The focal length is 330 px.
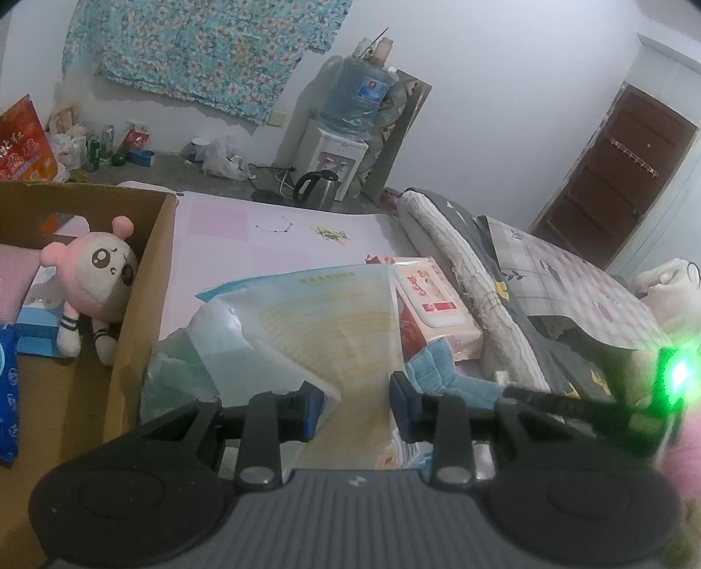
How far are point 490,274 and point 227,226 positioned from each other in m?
0.428

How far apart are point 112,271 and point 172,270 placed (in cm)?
12.5

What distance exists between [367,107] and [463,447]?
1655 mm

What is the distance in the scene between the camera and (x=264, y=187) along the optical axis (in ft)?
5.176

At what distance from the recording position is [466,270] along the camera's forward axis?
49.0 centimetres

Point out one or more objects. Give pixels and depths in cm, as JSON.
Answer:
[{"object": "wipes pack", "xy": [436, 304], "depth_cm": 43.8}, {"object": "plastic bag", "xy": [326, 336], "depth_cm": 13.5}]

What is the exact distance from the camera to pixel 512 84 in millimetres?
1704

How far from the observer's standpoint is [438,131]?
6.076 feet

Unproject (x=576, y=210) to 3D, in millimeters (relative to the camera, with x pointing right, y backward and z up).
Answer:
(1918, -2321, 661)

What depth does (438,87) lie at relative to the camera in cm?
164.4

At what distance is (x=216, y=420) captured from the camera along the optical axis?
0.084 m

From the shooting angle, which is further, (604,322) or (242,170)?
(242,170)

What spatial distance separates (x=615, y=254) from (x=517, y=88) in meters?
1.470

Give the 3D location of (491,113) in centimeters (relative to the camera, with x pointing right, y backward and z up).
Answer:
(90.6, -183.3, 113.5)

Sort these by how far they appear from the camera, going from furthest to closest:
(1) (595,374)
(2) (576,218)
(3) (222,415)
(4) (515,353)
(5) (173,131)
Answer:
(2) (576,218) > (5) (173,131) > (1) (595,374) > (4) (515,353) > (3) (222,415)

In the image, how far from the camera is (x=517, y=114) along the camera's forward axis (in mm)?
1879

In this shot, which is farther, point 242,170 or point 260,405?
point 242,170

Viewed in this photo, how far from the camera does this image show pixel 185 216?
0.461m
